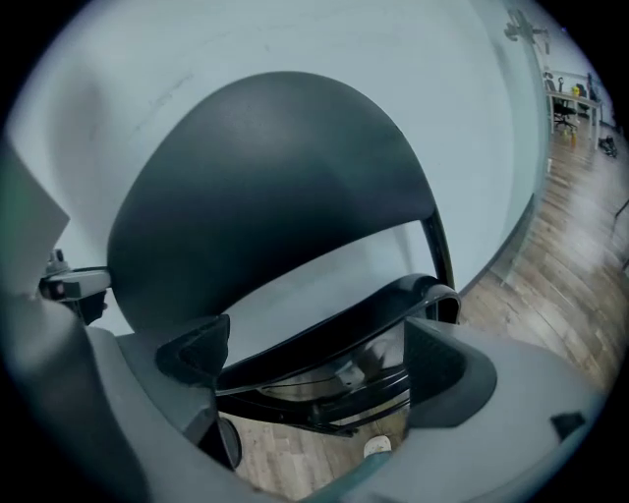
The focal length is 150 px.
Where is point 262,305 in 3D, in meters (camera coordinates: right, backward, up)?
(-0.081, -0.216, -0.087)

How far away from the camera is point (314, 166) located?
101 mm

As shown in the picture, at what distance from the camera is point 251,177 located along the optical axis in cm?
9.6

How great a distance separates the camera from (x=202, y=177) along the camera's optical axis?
0.09 meters

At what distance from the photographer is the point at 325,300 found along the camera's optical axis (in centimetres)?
24.2

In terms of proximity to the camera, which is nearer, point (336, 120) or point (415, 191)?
point (336, 120)

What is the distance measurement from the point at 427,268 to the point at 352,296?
18.4 cm

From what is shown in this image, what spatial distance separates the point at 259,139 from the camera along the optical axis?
0.09 meters

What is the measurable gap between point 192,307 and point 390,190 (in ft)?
0.67

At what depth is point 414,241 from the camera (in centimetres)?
23.8

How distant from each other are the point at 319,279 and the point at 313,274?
15mm

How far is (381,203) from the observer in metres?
0.12

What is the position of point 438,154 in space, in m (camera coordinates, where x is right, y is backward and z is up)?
(0.194, -0.168, 0.149)

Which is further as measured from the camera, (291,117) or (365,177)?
(365,177)

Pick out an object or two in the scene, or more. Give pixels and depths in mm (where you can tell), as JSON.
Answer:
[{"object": "folded-up seat", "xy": [334, 329]}, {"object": "backrest", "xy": [265, 187], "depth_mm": 101}]

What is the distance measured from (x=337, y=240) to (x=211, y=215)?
105 mm

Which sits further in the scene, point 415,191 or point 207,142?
point 415,191

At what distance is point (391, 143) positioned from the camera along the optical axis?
0.10 metres
